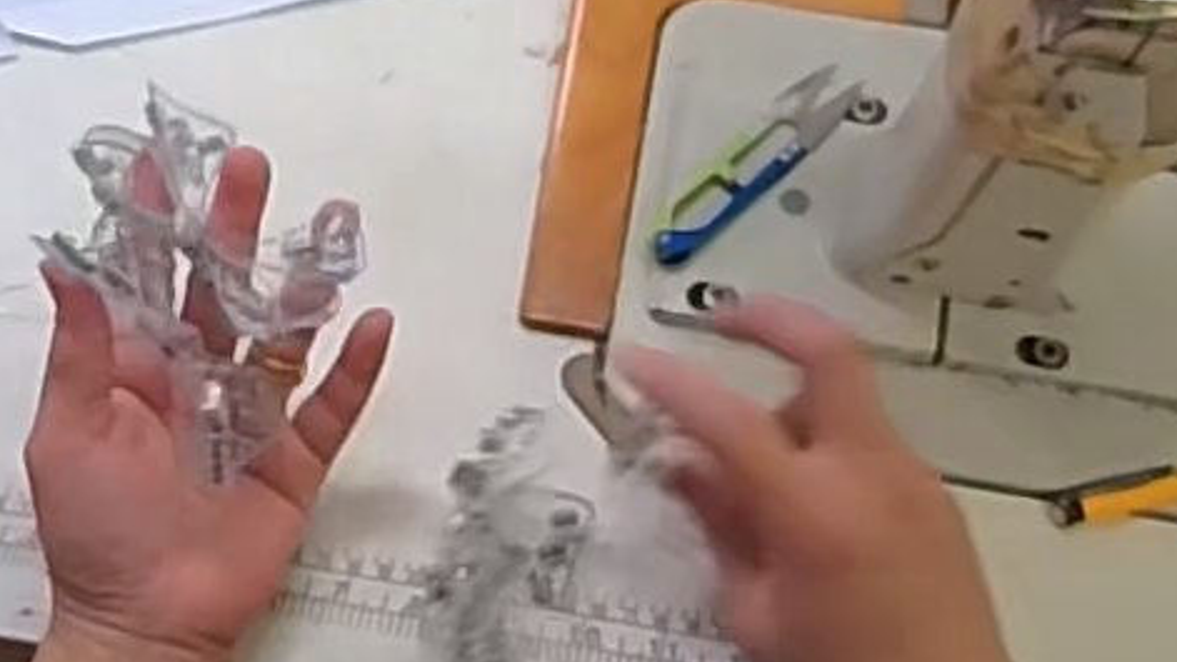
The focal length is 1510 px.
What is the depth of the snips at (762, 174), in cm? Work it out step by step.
Endpoints: (656, 267), (844, 83)
True span ≈ 9.6 cm
Span in pixels = √((844 - 656)² + (267 - 83)²) = 263 px
Distance = focal length · true span / span in pixels = 1510 · 9.6 / 263 = 55.1 cm
